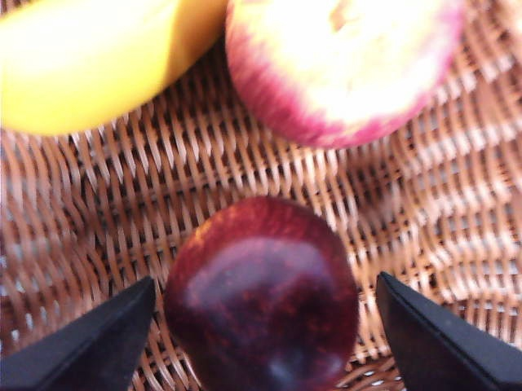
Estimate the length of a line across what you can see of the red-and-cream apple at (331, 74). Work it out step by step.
Physical size ~ 6.2 cm
Endpoints: (230, 74), (446, 74)
Size in the image = 446 - 230 = 216 px
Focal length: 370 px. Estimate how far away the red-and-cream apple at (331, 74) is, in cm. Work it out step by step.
Depth = focal length * physical size / size in the image = 370 * 6.2 / 216 = 10.6 cm
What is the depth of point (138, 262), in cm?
15.2
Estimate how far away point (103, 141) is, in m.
0.15
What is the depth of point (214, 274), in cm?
9.6
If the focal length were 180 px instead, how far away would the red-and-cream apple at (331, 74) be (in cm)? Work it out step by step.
Depth = focal length * physical size / size in the image = 180 * 6.2 / 216 = 5.2 cm
